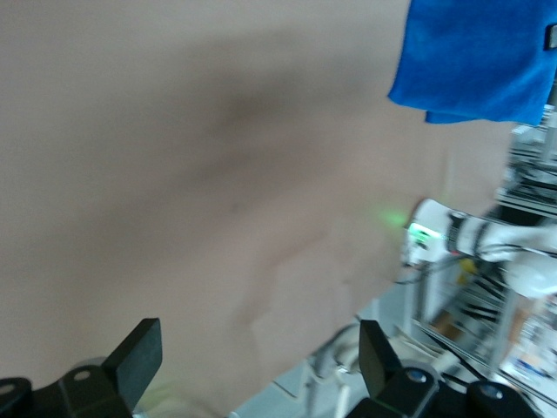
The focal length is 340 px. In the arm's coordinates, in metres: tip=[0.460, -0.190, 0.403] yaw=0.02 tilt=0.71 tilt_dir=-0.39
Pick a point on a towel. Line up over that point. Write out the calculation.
Towel: at (477, 60)
Spot straight below the gripper: (90, 183)
Error right in the picture ≈ 0.358 m
Error up in the picture ≈ 0.142 m
Picture right, in the arm's axes = (cos(yaw), sin(yaw)) = (cos(0.02), sin(0.02)) = (1.000, 0.020)
Picture up, in the arm's axes = (-sin(yaw), cos(yaw)) = (-0.020, 1.000)
Move = error right × picture right + error up × picture up = 0.358 × (1.000, 0.020) + 0.142 × (-0.020, 1.000) = (0.355, 0.149) m
New position = tip + move = (0.460, -0.190) + (0.355, 0.149) = (0.815, -0.041) m
Length of the move = √(0.355² + 0.149²) = 0.385 m
Lined up to begin with (within 0.02 m)? 0.385 ≥ 0.02, so no
